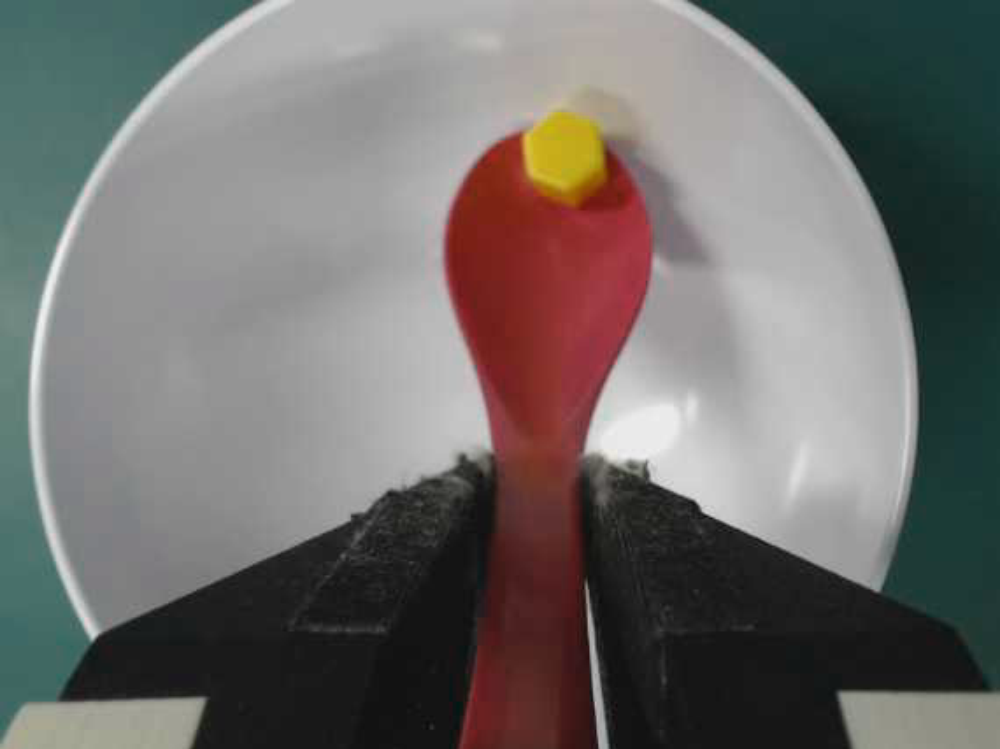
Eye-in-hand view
### gripper aperture needed for the block? Answer in millimetres. Just the number.
15

### Estimate depth: the spoon. Answer in millimetres. Just the number.
185

### In three-dimensional space, how far apart are the bowl at pixel x=248, y=316 and the spoon at pixel x=548, y=299? Answer in millimetres. Just the number.
72

